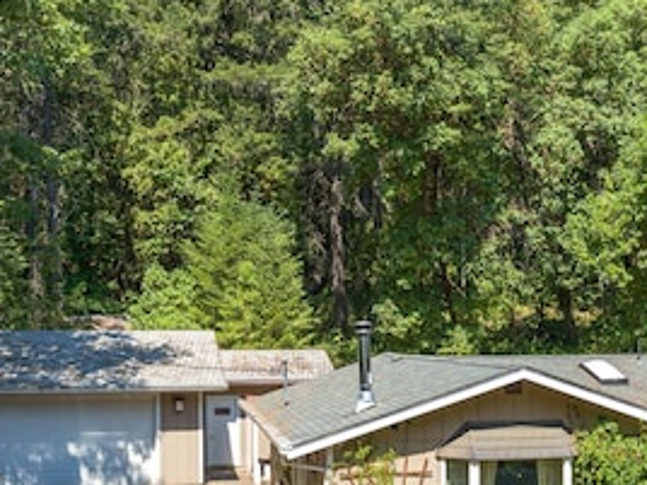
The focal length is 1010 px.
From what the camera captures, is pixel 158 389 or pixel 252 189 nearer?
pixel 158 389

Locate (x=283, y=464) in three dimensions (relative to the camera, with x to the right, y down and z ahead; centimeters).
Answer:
(-75, 420, 1890)

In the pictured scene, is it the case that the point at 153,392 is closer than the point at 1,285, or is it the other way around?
the point at 153,392

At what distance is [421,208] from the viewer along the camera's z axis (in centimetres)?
3151

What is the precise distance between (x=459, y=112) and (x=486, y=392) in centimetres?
1625

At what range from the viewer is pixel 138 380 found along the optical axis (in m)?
23.3

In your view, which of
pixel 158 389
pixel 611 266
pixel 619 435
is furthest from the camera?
pixel 611 266

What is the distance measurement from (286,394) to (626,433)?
24.6ft

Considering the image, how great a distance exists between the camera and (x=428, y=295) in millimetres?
31586

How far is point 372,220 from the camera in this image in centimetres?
3820

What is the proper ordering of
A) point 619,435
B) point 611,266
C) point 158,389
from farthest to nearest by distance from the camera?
point 611,266 → point 158,389 → point 619,435

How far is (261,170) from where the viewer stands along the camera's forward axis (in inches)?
1483

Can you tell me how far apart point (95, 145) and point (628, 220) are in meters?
21.8

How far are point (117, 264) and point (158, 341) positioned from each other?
18.3 m

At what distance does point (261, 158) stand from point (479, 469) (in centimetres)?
2535

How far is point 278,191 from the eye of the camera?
3855cm

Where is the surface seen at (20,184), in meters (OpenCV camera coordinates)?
(-10.22, -1.84, 36.45)

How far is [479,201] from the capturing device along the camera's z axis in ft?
101

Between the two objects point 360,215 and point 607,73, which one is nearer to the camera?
point 607,73

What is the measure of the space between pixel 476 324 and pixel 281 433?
16544mm

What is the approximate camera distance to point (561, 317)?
3519cm

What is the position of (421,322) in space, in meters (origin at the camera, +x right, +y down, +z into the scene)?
(3.03, 2.46, 30.87)

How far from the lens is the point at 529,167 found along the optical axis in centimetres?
3141
